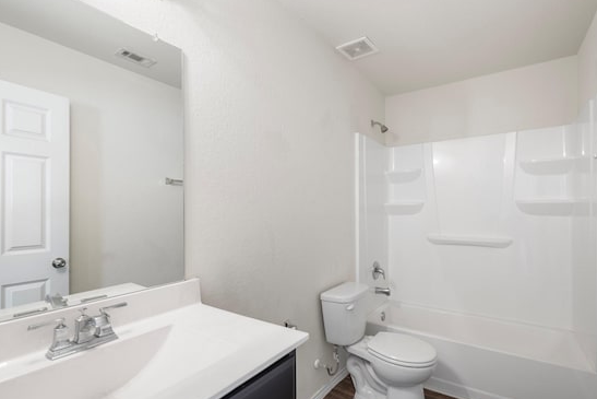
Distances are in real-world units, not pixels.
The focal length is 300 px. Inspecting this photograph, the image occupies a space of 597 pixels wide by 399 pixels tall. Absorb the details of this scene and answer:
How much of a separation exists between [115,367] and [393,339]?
66.2 inches

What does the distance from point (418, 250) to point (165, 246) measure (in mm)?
2399

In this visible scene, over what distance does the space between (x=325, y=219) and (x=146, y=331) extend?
54.2 inches

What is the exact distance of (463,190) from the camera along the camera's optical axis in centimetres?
269

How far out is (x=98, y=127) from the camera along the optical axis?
1050 mm

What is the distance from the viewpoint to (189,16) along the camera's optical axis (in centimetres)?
131

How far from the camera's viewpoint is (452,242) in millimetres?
2693

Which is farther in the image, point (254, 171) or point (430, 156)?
point (430, 156)

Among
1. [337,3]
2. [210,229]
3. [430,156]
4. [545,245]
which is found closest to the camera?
[210,229]

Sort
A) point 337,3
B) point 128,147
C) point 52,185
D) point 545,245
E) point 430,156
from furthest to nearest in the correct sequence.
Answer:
point 430,156 > point 545,245 > point 337,3 > point 128,147 > point 52,185

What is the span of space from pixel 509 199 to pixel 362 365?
1823 millimetres

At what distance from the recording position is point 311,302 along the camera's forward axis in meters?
1.96

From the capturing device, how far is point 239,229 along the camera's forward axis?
1491 mm

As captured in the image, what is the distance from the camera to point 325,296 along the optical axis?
6.53 feet

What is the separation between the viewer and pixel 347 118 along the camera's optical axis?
96.3 inches

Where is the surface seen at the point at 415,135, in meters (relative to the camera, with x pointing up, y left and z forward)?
(0.65, -1.19, 3.04)

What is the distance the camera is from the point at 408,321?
268 centimetres

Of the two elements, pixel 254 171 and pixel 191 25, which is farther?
pixel 254 171

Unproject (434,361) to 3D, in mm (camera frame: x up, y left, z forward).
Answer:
(-980, -827, 1759)

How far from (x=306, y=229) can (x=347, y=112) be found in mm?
1091

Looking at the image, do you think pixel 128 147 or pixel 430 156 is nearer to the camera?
pixel 128 147

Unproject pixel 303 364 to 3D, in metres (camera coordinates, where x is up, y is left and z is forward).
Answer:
(-1.05, -0.04, 1.87)

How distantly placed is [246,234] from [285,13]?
4.46ft
